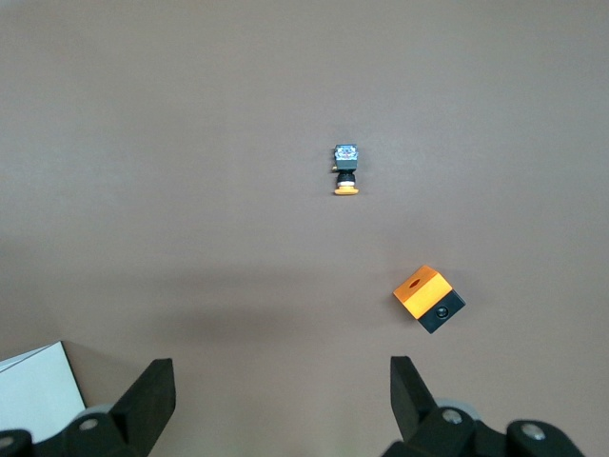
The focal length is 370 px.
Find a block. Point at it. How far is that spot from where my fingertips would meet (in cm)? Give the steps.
Where the fingertips would meet: at (282, 364), depth ≈ 16.4 cm
Block: at (425, 294), depth ≈ 55.0 cm
Forward = object depth - fingertip depth = 55.0 - 16.4 = 38.6 cm
Right of the fingertips ≈ 18.9 cm
Down from the fingertips ≈ 3.7 cm
Distance = √(forward² + right² + down²) = √(38.6² + 18.9² + 3.7²) = 43.1 cm
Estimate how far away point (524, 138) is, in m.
0.60
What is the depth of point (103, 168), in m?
0.62
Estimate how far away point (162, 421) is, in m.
0.14
